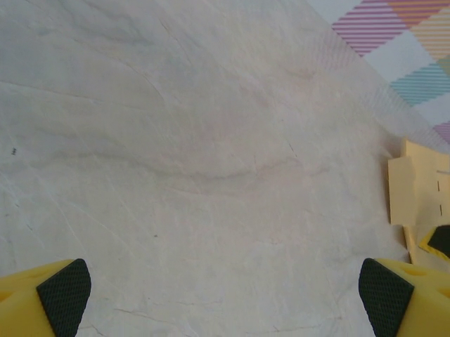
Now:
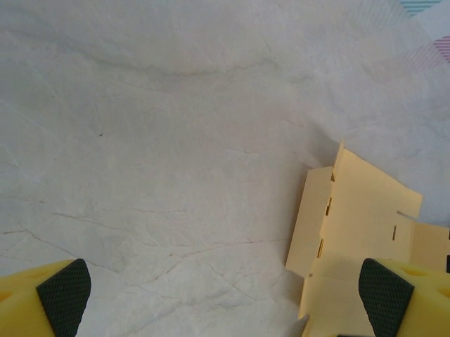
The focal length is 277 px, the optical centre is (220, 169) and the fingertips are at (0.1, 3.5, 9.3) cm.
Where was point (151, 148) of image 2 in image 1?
[195, 245]
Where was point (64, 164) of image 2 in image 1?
[126, 263]
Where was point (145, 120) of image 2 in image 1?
[190, 220]
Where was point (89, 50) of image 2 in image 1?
[151, 164]
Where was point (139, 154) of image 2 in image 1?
[185, 251]
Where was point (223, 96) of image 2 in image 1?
[254, 194]
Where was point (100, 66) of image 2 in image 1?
[159, 176]
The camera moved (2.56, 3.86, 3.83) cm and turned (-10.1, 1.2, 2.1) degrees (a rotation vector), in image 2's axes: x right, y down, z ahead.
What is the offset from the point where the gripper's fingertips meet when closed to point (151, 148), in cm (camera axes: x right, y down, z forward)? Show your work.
Same point in image 1: (195, 245)
Lens distortion: small
Without the rotation = (195, 245) rotated by (10.1, -1.2, -2.1) degrees = (192, 195)
Parallax in y = 195 − 148 = 47 px
Pixels from centre = 195 − 169 = 26 px
Depth = (focal length × move down − pixels from centre × move ahead) / parallax = (277 × 3.86 − 26 × 3.83) / 47 = (1069.22 − 99.58) / 47 = 969.64 / 47 = 20.6 cm
Right of the camera = (x − centre x) × depth / focal length = (151 − 220) × 20.6 / 277 = -5.1 cm
Down from the camera = (y − centre y) × depth / focal length = (148 − 169) × 20.6 / 277 = -1.6 cm
Offset = (right, down, depth) − fingertips = (-5.1, -1.6, 20.6) − (0.1, 3.5, 9.3) = (-5.2, -5.1, 11.3) cm
Between the fingers? no
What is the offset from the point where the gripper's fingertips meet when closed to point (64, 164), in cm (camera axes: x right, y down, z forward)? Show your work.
Same point in image 1: (126, 263)
Lens distortion: small
Without the rotation = (126, 263) rotated by (10.1, -1.2, -2.1) degrees = (126, 215)
Parallax in x = 126 − 64 = 62 px
Pixels from centre = 126 − 220 = -94 px
Depth = (focal length × move right − pixels from centre × move ahead) / parallax = (277 × 2.56 − (-94) × 3.83) / 62 = (709.12 − (-360.02)) / 62 = 1069.14 / 62 = 17.2 cm
Right of the camera ≈ -9.8 cm
Down from the camera ≈ -0.3 cm
Offset = (right, down, depth) − fingertips = (-9.8, -0.3, 17.2) − (0.1, 3.5, 9.3) = (-9.9, -3.8, 7.9) cm
Between the fingers? no
